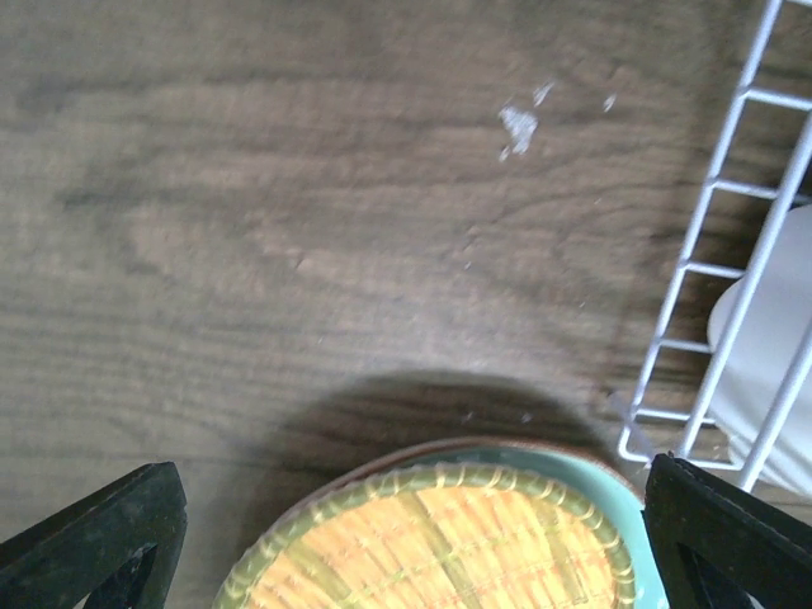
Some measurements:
Align with the mint-green plate located at (622, 501): left or right? -> For the mint-green plate located at (622, 501), it's right.
How far is the mint-green plate located at (622, 501) beyond where the jaws currently end, along the gripper axis (mm)? -> Approx. 82 millimetres.
How should the TCP move, along its own three axes, to reach the woven yellow disc located at (432, 547) (mm)? -> The fingertips need to go 8 millimetres right, 97 millimetres down and 67 millimetres forward.
Looking through the wrist camera, do I go up or down to face the mint-green plate located at (622, 501) head-on? -> That's a move down.
